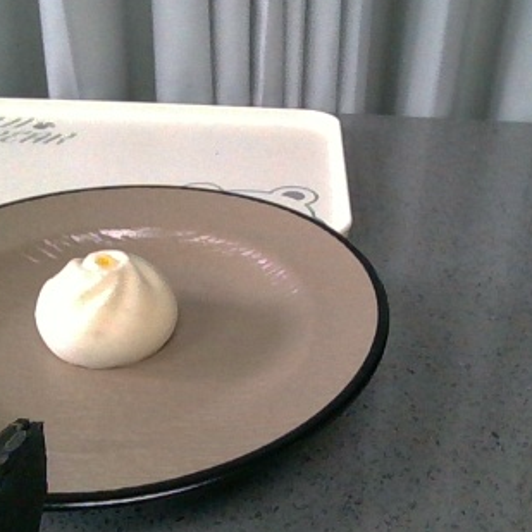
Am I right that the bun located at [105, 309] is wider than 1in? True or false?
true
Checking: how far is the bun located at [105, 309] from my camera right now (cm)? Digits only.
27
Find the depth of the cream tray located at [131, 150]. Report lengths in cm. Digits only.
58
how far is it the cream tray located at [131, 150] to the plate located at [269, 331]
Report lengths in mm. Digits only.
333
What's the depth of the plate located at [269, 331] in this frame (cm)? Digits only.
30
